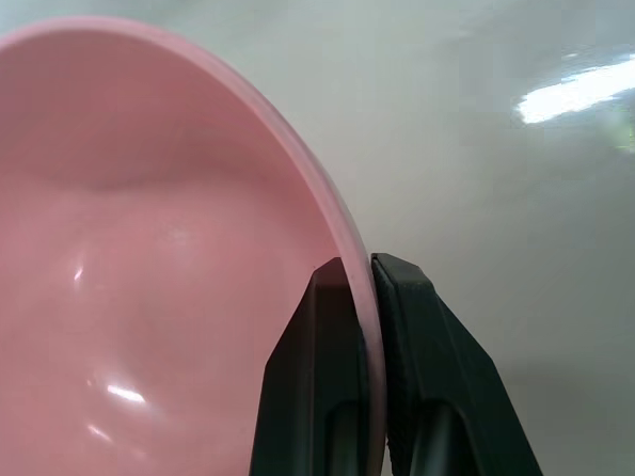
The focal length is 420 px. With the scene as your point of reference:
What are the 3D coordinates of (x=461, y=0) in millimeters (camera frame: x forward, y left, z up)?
(142, -50, 82)

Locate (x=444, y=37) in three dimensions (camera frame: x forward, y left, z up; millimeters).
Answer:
(145, -44, 70)

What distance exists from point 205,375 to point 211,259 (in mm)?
37

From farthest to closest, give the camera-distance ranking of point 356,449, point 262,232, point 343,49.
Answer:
point 343,49, point 262,232, point 356,449

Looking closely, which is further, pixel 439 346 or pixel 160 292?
pixel 160 292

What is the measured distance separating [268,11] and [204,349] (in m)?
0.140

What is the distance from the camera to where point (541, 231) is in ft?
0.424

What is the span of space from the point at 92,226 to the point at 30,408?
66mm

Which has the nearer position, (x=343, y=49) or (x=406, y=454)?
(x=406, y=454)

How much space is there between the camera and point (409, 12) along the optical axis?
0.151 m

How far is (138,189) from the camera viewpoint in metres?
0.130

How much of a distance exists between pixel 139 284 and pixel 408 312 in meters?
0.102

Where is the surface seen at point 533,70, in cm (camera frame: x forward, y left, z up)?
(13.2, -6.9, 5.4)

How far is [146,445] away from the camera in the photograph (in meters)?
0.139

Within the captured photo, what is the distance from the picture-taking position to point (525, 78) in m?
0.133

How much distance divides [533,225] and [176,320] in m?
0.117

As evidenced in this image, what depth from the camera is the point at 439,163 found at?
144mm

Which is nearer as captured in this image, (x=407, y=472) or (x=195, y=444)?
(x=407, y=472)

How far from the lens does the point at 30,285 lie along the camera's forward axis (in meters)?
0.142

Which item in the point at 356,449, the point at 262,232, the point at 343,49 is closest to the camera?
the point at 356,449

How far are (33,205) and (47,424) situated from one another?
0.074m

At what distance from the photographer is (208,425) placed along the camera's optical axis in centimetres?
13.4

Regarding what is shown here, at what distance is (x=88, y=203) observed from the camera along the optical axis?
13.6 cm
